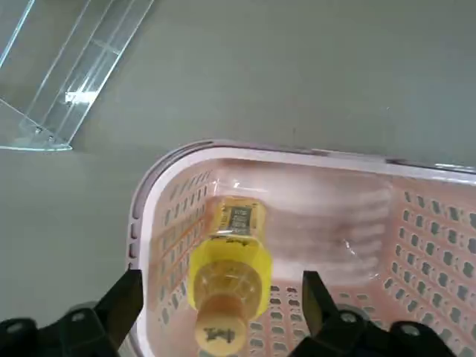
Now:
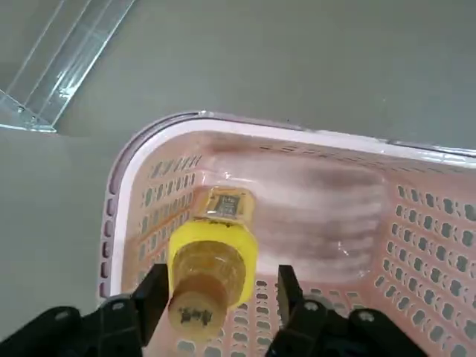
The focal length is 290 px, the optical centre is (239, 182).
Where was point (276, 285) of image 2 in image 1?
[289, 289]
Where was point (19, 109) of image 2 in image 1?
[37, 130]
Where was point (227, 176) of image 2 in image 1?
[238, 186]
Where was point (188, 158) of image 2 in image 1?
[201, 174]
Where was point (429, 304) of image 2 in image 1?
[437, 307]
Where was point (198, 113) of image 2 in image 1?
[214, 141]
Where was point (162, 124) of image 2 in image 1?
[180, 153]
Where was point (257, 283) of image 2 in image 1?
[270, 289]
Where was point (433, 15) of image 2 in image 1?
[436, 22]
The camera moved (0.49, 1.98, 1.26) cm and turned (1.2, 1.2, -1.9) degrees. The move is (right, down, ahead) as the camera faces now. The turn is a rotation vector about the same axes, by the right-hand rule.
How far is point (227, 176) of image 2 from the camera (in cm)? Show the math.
Same point in image 1: (238, 186)
Lens distortion: small
Corrected for the turn = (238, 186) rotated by (-1.2, -1.2, 1.9) degrees = (232, 192)
Parallax in y = 192 - 176 = 16 px
Pixels from centre = 192 - 182 = 10 px
Depth = (focal length × move down - pixels from centre × move ahead) / parallax = (290 × 1.98 - 10 × 1.26) / 16 = (574.2 - 12.6) / 16 = 561.6 / 16 = 35.1 cm
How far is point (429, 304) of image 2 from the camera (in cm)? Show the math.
Same point in image 1: (437, 307)
Lens distortion: small
Corrected for the turn = (437, 307) rotated by (-1.2, -1.2, 1.9) degrees = (426, 319)
Parallax in y = 319 - 304 = 15 px
Pixels from centre = 319 - 182 = 137 px
Depth = (focal length × move down - pixels from centre × move ahead) / parallax = (290 × 1.98 - 137 × 1.26) / 15 = (574.2 - 172.62) / 15 = 401.58 / 15 = 26.8 cm
